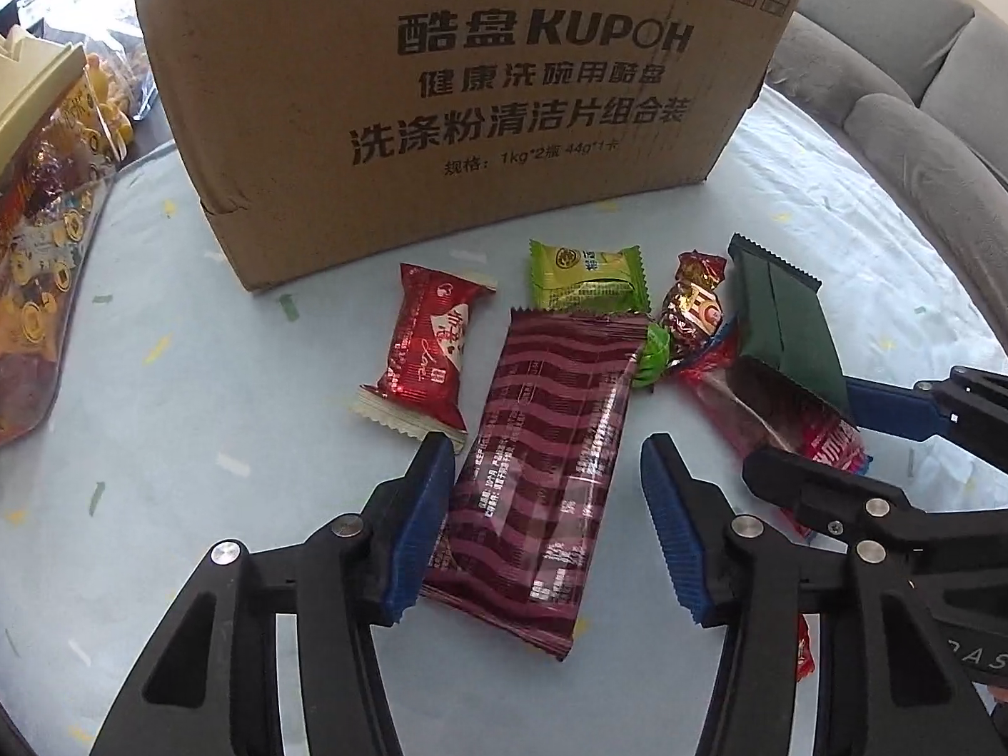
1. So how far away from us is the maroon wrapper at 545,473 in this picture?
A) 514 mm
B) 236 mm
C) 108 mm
C
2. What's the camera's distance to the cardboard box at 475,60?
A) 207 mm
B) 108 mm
B
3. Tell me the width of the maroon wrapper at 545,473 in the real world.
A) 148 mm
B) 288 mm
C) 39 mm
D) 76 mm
C
